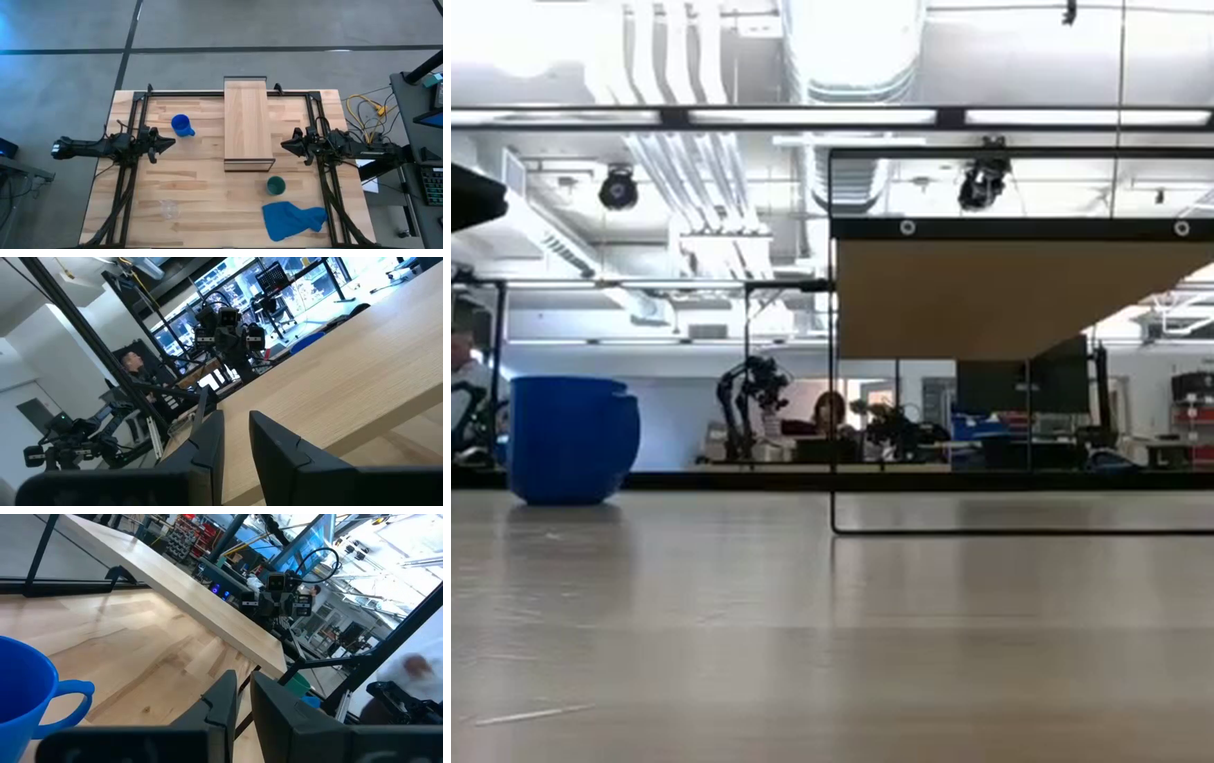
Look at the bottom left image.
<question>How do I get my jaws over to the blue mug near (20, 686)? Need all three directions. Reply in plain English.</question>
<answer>Go 17.4 cm to the left, 4.0 cm down and 5.8 cm forward.</answer>
